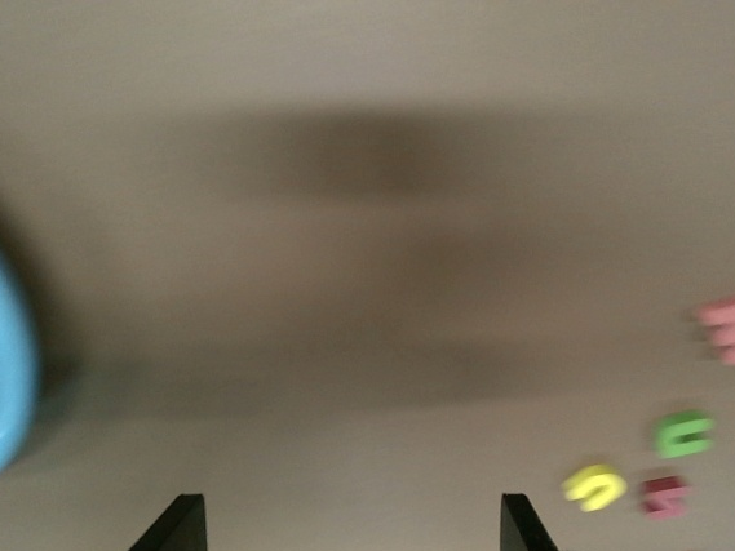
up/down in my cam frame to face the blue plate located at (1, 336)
up

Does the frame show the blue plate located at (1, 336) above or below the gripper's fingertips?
above

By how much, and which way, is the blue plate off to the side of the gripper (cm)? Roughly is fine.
14 cm to the left

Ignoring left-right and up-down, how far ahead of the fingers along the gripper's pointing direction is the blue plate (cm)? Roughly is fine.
3 cm

